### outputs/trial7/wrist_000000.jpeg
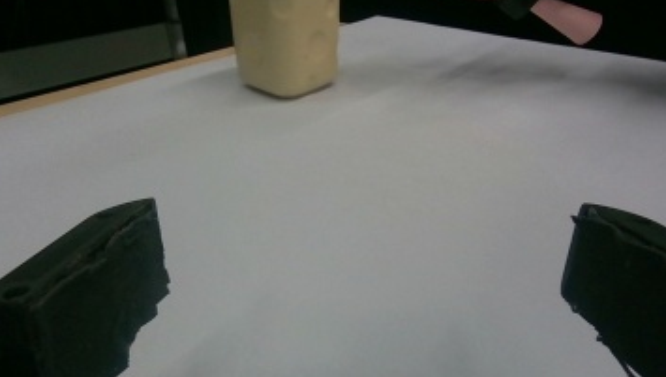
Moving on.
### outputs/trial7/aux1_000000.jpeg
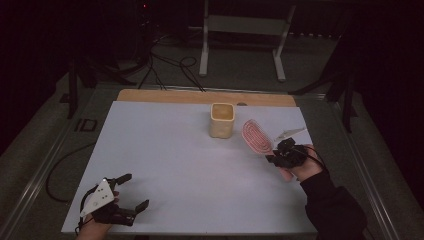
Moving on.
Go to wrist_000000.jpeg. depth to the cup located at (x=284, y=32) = 0.360 metres.
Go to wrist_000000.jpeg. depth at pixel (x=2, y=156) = 0.303 metres.
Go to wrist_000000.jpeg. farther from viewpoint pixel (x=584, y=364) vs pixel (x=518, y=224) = Pixel (x=518, y=224).
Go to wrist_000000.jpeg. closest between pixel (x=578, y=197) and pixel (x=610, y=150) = Pixel (x=578, y=197).
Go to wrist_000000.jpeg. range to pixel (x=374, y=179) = 0.279 metres.
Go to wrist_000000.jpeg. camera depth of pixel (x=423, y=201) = 0.257 metres.
